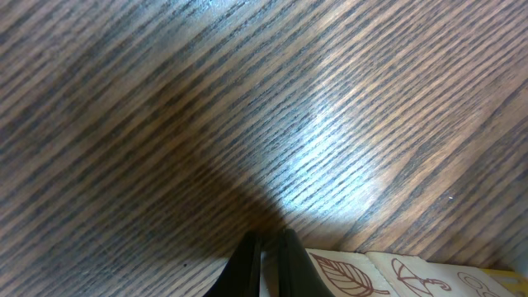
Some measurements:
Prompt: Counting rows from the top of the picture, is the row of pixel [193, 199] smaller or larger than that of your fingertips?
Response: Smaller

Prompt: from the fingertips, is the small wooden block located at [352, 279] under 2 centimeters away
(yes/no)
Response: No

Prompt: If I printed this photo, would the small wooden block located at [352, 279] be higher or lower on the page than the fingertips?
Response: Lower

